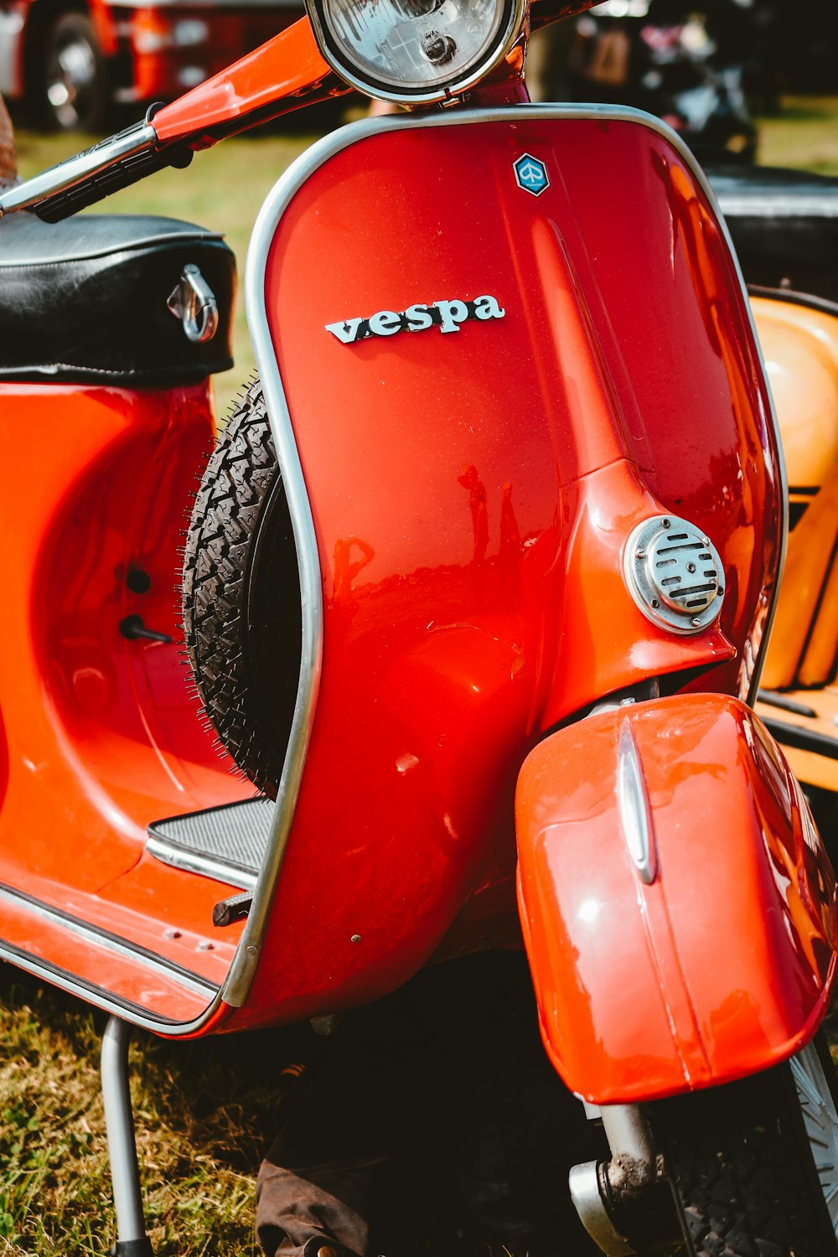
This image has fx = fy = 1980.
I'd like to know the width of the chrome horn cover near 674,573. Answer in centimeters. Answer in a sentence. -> Measured across, the chrome horn cover near 674,573 comes to 8.8 centimeters.
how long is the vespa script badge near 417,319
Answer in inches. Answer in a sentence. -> At full length, the vespa script badge near 417,319 measures close to 5.1 inches.
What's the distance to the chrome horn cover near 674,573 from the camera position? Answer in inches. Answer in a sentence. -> Relative to the camera, the chrome horn cover near 674,573 sits at a depth of 55.6 inches.
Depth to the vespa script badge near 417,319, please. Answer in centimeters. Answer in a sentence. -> The vespa script badge near 417,319 sits 144.7 centimeters from the camera.
